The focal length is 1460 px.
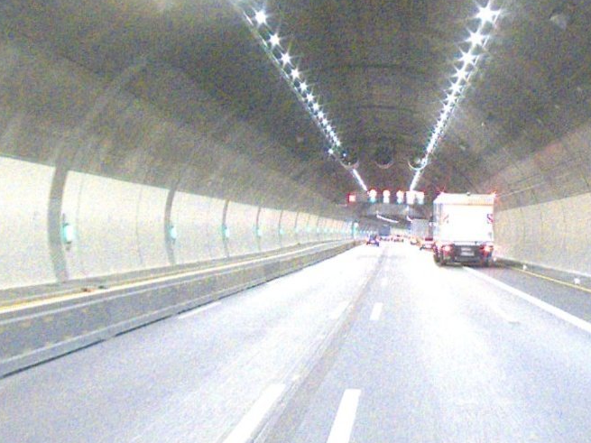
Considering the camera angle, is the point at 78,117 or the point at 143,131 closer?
the point at 78,117

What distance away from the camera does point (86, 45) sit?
34997 mm

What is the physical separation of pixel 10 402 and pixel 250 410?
2420 millimetres

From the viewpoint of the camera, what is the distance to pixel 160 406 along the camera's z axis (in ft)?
42.6

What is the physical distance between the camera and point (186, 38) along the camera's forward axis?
137 feet

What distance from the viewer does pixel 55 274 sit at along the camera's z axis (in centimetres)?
4001

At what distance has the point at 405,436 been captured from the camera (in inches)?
431

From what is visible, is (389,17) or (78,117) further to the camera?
(389,17)

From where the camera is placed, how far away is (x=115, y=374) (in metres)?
15.7

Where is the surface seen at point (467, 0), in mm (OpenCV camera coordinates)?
(4740, -5806, 39980)

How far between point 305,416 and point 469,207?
188ft

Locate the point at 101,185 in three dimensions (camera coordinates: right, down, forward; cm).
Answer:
(-605, -108, 4655)

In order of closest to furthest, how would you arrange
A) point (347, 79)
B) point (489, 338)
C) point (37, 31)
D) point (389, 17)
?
1. point (489, 338)
2. point (37, 31)
3. point (389, 17)
4. point (347, 79)

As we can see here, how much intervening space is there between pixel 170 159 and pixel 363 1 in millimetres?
15078

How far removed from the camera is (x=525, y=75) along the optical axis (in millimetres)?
47522

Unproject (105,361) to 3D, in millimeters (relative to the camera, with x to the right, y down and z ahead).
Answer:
(-2209, 1563, 17332)

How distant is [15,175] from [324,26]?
15.7 m

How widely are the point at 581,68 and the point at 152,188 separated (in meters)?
21.2

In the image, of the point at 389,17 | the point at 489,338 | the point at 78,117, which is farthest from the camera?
the point at 389,17

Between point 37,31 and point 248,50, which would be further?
point 248,50

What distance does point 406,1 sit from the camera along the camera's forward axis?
140ft

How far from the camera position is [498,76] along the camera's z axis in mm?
51568

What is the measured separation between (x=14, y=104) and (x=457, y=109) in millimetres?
37990
